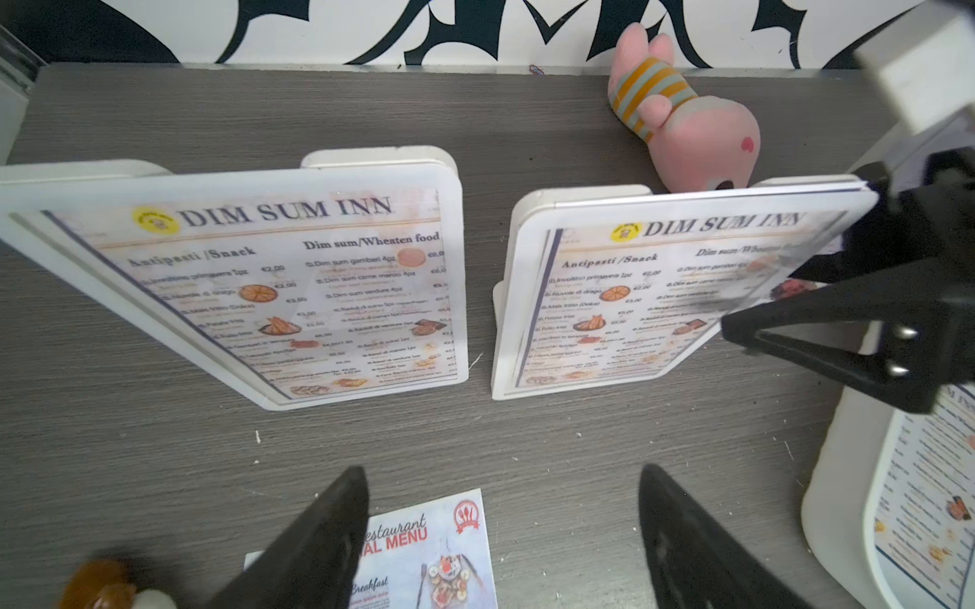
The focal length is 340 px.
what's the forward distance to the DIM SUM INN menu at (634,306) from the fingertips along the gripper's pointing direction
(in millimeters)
115 mm
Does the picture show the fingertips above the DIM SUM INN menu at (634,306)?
No
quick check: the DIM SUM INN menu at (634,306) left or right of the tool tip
Right
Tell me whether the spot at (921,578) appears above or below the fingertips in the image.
Below
